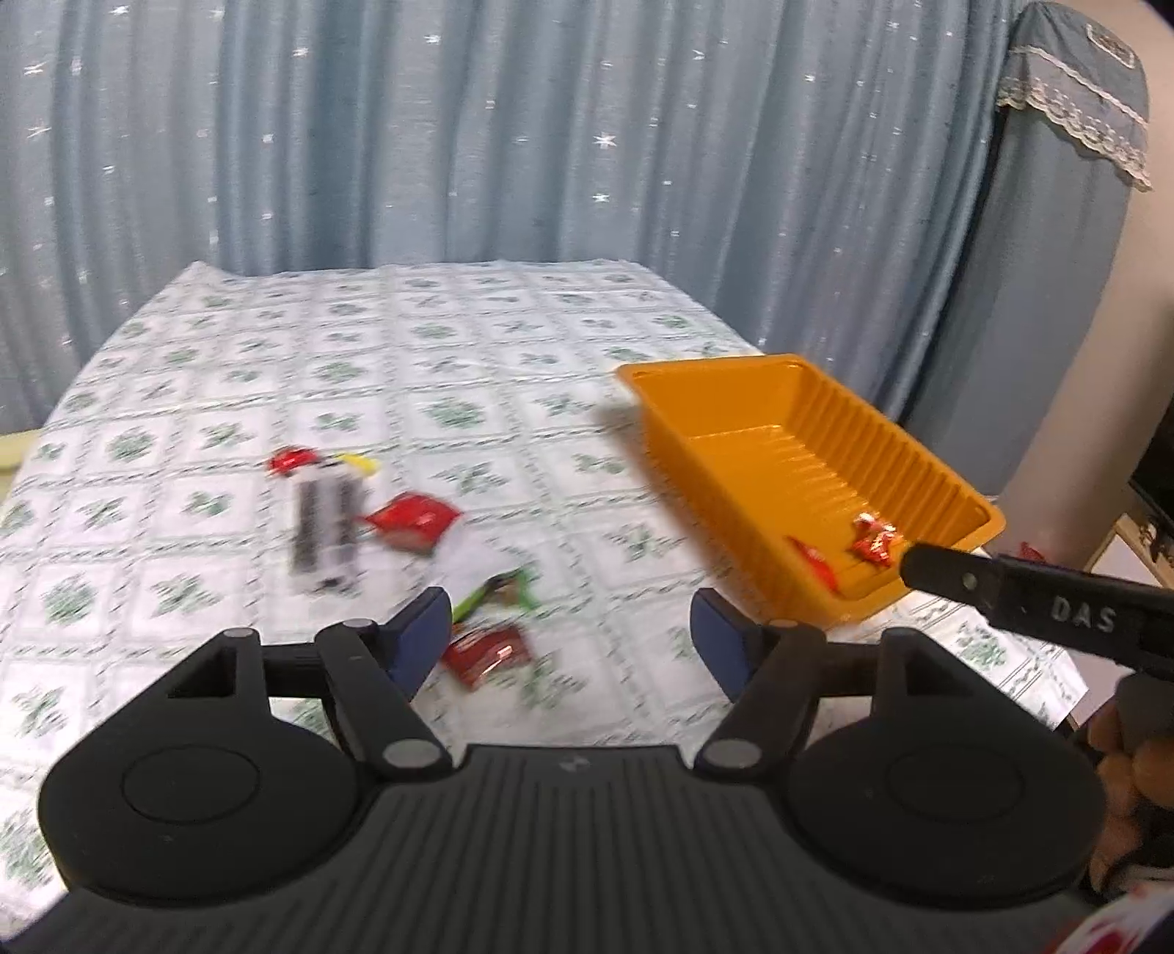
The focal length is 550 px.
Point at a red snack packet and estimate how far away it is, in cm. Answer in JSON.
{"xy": [413, 521], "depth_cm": 30.3}
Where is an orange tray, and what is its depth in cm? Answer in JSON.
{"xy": [772, 452], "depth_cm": 47.1}
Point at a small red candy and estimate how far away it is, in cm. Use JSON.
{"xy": [287, 459], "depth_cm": 37.1}
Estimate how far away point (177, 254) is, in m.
0.66
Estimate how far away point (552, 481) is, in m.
0.40
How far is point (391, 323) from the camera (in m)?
0.59
